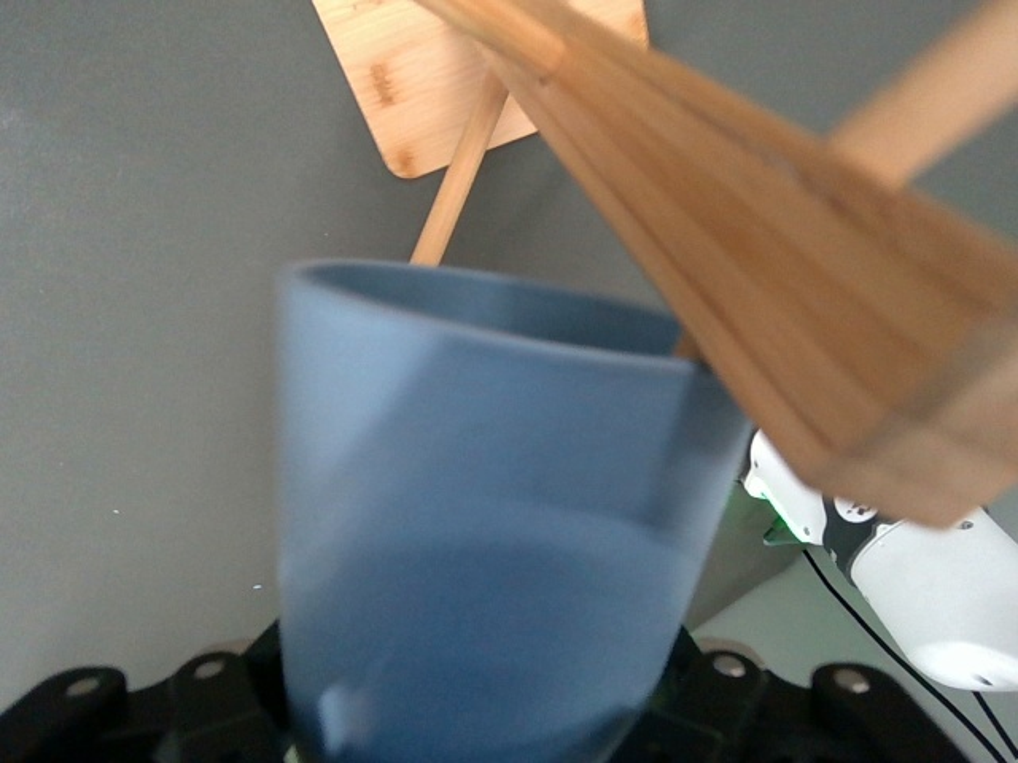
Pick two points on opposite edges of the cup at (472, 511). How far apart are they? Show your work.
True size ≈ 7.3 cm
Endpoints: (280, 511), (721, 511)
Size in pixels = 721 − 280 = 441 px
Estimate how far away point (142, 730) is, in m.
0.101
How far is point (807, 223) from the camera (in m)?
0.075
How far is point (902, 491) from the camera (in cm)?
6.7
